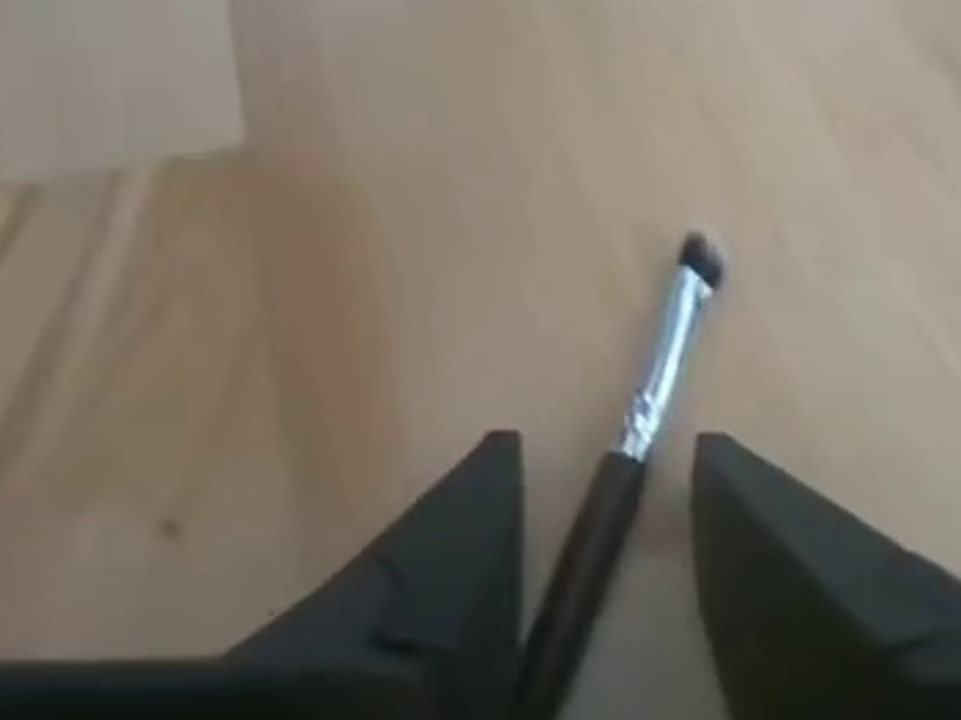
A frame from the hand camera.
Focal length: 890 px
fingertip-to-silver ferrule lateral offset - 4 millimetres right
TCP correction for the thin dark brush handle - 5 millimetres left, 3 millimetres down
